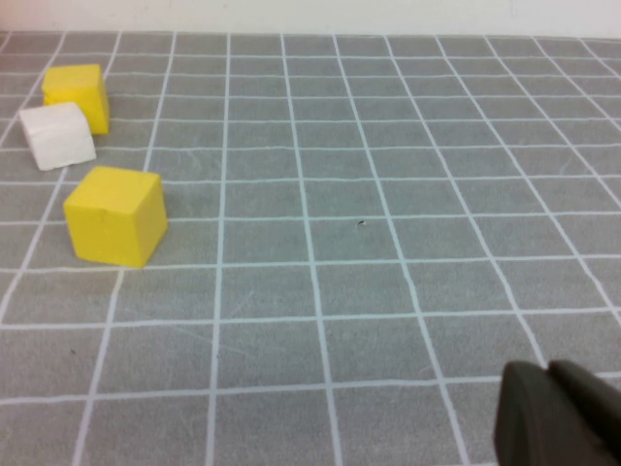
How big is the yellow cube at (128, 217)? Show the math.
True span ≈ 5.3 cm
Edge pixels: (64, 209), (167, 223)
Span in pixels = √((167 − 64)² + (223 − 209)²) = 104 px
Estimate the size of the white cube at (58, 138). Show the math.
True span ≈ 3.7 cm
Edge pixels: (51, 105), (64, 165)
Span in pixels = √((64 − 51)² + (165 − 105)²) = 61 px
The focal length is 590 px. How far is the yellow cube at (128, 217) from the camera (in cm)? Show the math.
Distance = focal length × true span / span in pixels = 590 × 5.3 / 104 = 30.1 cm
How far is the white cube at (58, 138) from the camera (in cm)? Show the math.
Distance = focal length × true span / span in pixels = 590 × 3.7 / 61 = 35.8 cm
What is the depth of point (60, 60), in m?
0.484
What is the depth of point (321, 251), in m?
0.317
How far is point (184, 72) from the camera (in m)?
0.481
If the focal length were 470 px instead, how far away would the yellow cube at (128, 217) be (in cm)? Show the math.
Distance = focal length × true span / span in pixels = 470 × 5.3 / 104 = 24.0 cm
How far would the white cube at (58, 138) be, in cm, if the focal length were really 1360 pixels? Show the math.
Distance = focal length × true span / span in pixels = 1360 × 3.7 / 61 = 82.5 cm
